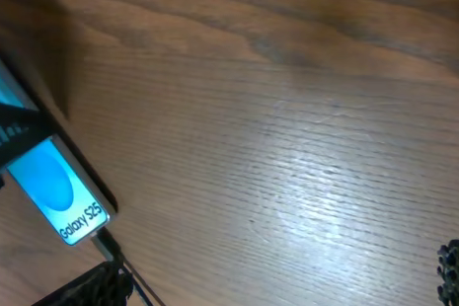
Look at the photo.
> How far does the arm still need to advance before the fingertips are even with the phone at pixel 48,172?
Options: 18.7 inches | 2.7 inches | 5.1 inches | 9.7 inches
5.1 inches
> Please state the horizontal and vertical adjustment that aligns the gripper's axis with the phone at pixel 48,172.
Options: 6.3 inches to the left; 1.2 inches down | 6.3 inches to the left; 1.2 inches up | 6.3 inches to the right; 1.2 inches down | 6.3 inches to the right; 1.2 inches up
6.3 inches to the left; 1.2 inches down
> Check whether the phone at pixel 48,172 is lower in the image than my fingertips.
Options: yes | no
no
